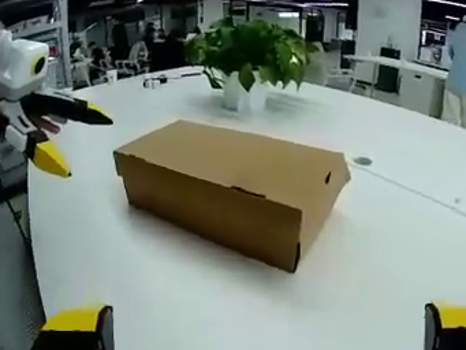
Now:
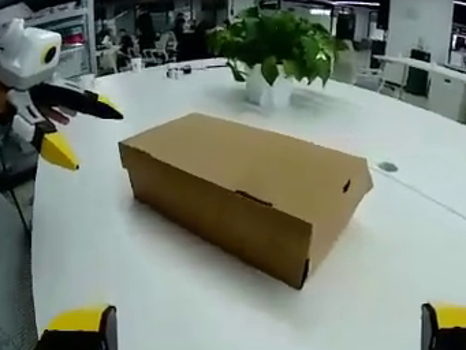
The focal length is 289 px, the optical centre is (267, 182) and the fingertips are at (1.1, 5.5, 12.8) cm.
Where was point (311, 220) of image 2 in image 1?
[300, 207]
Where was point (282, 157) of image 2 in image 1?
[268, 156]
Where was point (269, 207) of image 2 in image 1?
[263, 198]
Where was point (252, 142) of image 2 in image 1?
[239, 144]
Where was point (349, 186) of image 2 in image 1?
[329, 178]
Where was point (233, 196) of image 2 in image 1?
[228, 191]
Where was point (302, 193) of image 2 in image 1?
[290, 185]
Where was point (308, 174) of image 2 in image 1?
[293, 169]
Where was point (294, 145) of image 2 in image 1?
[276, 145]
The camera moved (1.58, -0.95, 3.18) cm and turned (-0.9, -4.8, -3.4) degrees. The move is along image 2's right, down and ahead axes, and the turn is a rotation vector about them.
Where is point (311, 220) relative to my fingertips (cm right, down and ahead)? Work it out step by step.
Same point in image 1: (300, 207)
Lens distortion: small
Corrected for the turn = (300, 207) rotated by (0.9, 4.8, 3.4) degrees = (323, 205)
Shift in y = 205 − 220 = -15 px
Pixels from centre = 205 − 182 = 23 px
Depth = (focal length × move down − pixels from centre × move ahead) / shift = (289 × (-0.95) − 23 × 3.18) / (-15) = (-274.55 − 73.14) / (-15) = -347.69 / (-15) = 23.2 cm
Right of the camera = (x − centre x) × depth / focal length = (311 − 267) × 23.2 / 289 = 3.5 cm
Down from the camera = (y − centre y) × depth / focal length = (220 − 182) × 23.2 / 289 = 3.1 cm
From the fingertips = (right, down, depth) − fingertips = (3.5, 3.1, 23.2) − (1.1, 5.5, 12.8) = (2.4, -2.4, 10.4) cm
If I closed now, would that point be between the fingertips? no
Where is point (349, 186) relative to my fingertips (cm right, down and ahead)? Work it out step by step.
Same point in image 1: (329, 178)
Lens distortion: small
Corrected for the turn = (329, 178) rotated by (0.9, 4.8, 3.4) degrees = (355, 178)
Shift in y = 178 − 186 = -8 px, too small to triangulate
Estimated depth ≈ 28.8 cm
Right of the camera = (x − centre x) × depth / focal length = (349 − 267) × 28.8 / 289 = 8.2 cm
Down from the camera = (y − centre y) × depth / focal length = (186 − 182) × 28.8 / 289 = 0.4 cm
From the fingertips = (right, down, depth) − fingertips = (8.2, 0.4, 28.8) − (1.1, 5.5, 12.8) = (7.1, -5.1, 16.0) cm
If I closed now, would that point be between the fingertips? no
